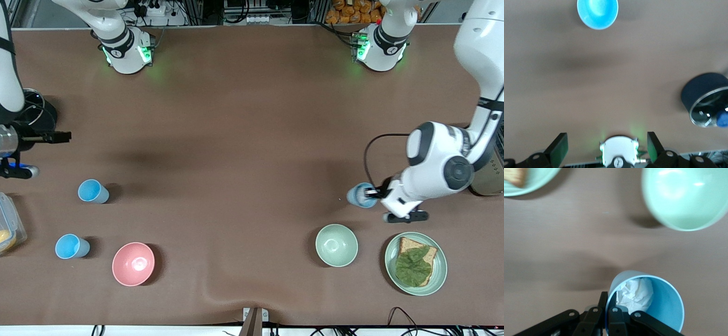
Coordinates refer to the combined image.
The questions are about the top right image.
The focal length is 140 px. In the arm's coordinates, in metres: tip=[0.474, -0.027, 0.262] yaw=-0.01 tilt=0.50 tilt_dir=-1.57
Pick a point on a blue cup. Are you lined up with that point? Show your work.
Blue cup: at (597, 13)
Spot straight below the gripper: (611, 51)
Gap right in the image ≈ -0.030 m
Gap up in the image ≈ 0.096 m
Image right, in the arm's axes = (cos(yaw), sin(yaw)) = (cos(-0.01), sin(-0.01)) = (1.000, -0.010)
Image up, in the arm's axes = (-sin(yaw), cos(yaw)) = (0.010, 1.000)
Move = gap right × image right + gap up × image up = -0.030 × (1.000, -0.010) + 0.096 × (0.010, 1.000) = (-0.029, 0.096) m
Goal = tip + move = (0.474, -0.027) + (-0.029, 0.096) = (0.445, 0.069) m
Distance to move = √((-0.029)² + 0.096²) = 0.100 m
Lined up (within 0.02 m)? 0.100 ≥ 0.02, so no
